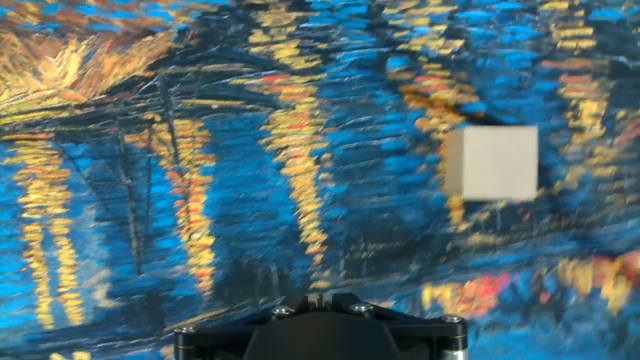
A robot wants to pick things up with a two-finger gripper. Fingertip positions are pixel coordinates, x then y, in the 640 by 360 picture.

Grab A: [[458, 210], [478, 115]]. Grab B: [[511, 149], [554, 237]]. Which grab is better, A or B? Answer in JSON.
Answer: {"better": "A", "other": "finger_hits_object"}

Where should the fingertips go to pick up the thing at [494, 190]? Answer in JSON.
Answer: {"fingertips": [[459, 121], [513, 205]]}

